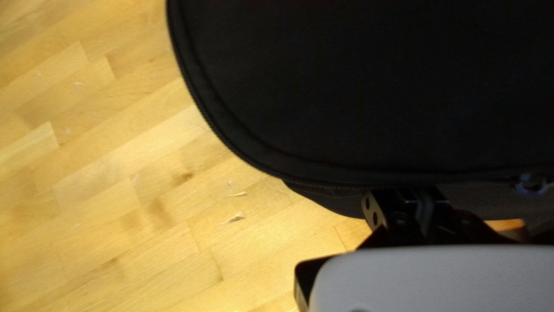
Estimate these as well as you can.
Question: Tell me the distance from the viewpoint to the point at column 58, row 297. (in cm) Digits only.
Answer: 25.8

Question: Please report the distance between the lens and the point at column 392, row 255. (in cm) Digits only.
Answer: 7.9

Question: Could you work out the distance between the point at column 217, row 257 and the point at column 57, row 263, in cm? Digits only.
Answer: 14.5

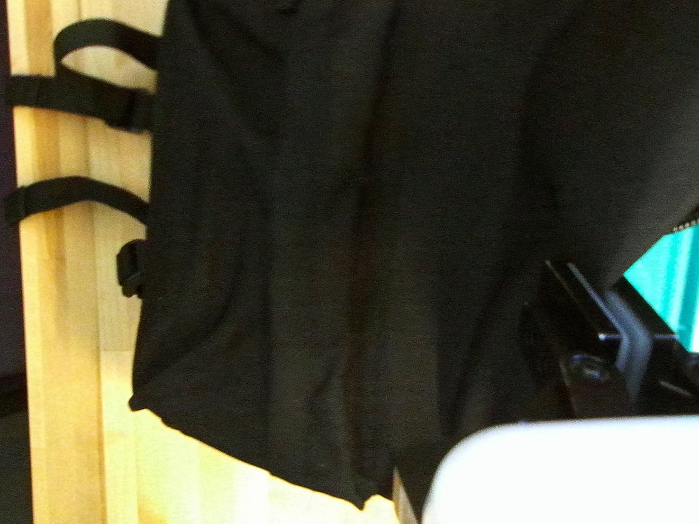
Question: Tell me the distance from the viewpoint to the point at column 657, row 378. (in cm) Digits only.
Answer: 13.6

Question: Please report the distance between the lens and the point at column 107, row 323. (in cm) Digits only.
Answer: 44.0

Question: Could you work out the distance between the point at column 149, row 90 and the point at column 109, row 94, in cm? Digits only.
Answer: 2.8

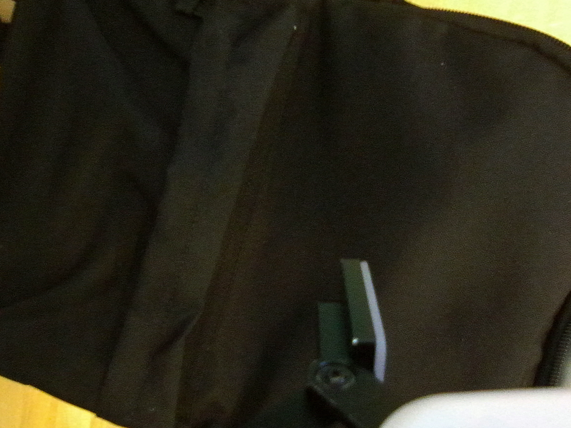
Question: Tell me the distance from the viewpoint to the point at column 338, row 85. (in cm) Digits only.
Answer: 30.4

Question: Please report the distance between the lens and the point at column 400, row 109. (in cm) Digits only.
Answer: 29.0

Question: Could you work out the distance between the point at column 441, row 82 and the point at column 400, row 109, in cm? Digits only.
Answer: 2.6

